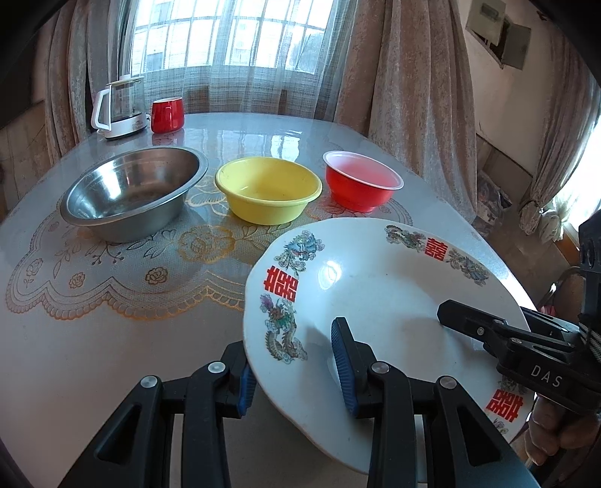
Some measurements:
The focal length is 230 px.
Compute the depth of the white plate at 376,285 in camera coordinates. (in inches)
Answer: 6.7
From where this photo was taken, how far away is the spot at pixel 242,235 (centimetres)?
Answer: 22.5
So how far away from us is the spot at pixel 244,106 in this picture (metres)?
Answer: 0.825
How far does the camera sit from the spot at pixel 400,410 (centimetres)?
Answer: 5.3
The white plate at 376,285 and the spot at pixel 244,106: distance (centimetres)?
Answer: 100.5
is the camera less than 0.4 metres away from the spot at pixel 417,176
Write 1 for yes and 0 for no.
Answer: 0
